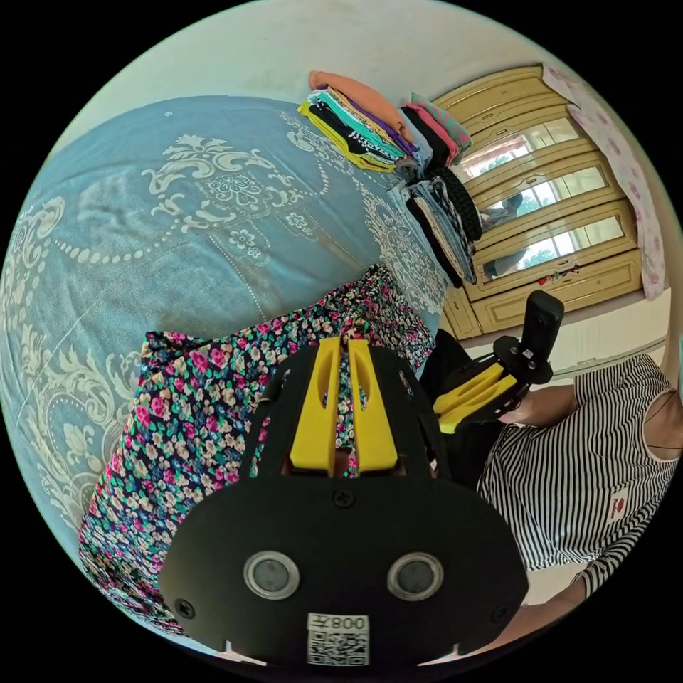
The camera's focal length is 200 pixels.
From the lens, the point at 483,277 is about 126 centimeters away.
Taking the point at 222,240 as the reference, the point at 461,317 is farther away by 140 centimeters.
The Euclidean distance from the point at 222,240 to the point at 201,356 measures 16 centimeters.
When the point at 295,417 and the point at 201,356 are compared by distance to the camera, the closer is the point at 295,417.
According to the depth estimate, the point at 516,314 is 127 centimeters from the camera.
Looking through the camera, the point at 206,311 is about 19 centimeters away.
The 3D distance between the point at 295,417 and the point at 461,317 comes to 189 centimeters.
